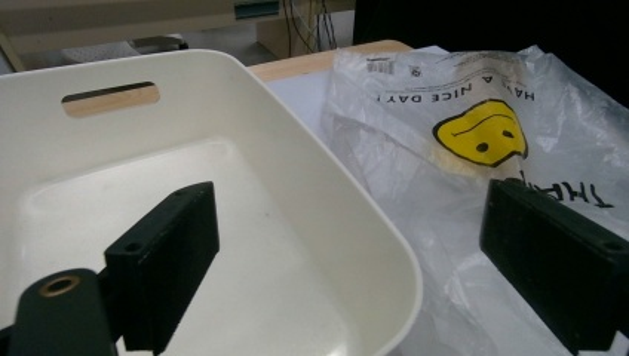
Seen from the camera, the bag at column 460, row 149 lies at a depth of thirty-five centimetres.
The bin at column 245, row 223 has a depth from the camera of twenty-six centimetres.
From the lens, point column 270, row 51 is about one hundred ninety-six centimetres away.
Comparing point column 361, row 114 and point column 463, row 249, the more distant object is point column 361, row 114.
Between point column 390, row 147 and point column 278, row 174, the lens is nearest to point column 278, row 174.
